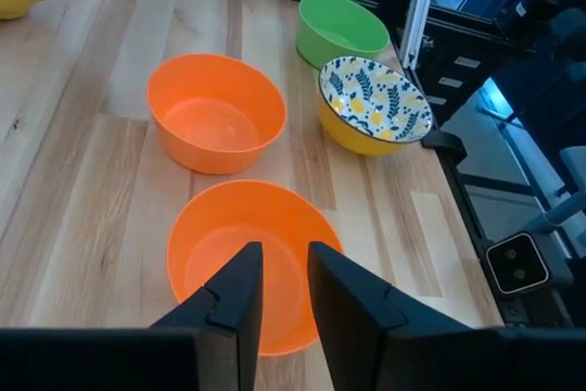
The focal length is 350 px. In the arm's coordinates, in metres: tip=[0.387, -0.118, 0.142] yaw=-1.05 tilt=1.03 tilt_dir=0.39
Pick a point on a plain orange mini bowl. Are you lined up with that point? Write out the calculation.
Plain orange mini bowl: pixel (215, 99)
Spot straight below the gripper: (223, 370)
Error right in the image ≈ -0.026 m
Error up in the image ≈ 0.242 m
Image right, in the arm's axes = (cos(yaw), sin(yaw)) = (cos(-1.05), sin(-1.05)) = (0.498, -0.867)
Image up, in the arm's axes = (-sin(yaw), cos(yaw)) = (0.867, 0.498)
Move = error right · image right + error up · image up = -0.026 · (0.498, -0.867) + 0.242 · (0.867, 0.498) = (0.197, 0.143) m
Goal = tip + move = (0.387, -0.118) + (0.197, 0.143) = (0.584, 0.025) m
Distance to move = √(0.197² + 0.143²) = 0.243 m
Lined up (within 0.02 m)? 0.243 ≥ 0.02, so no
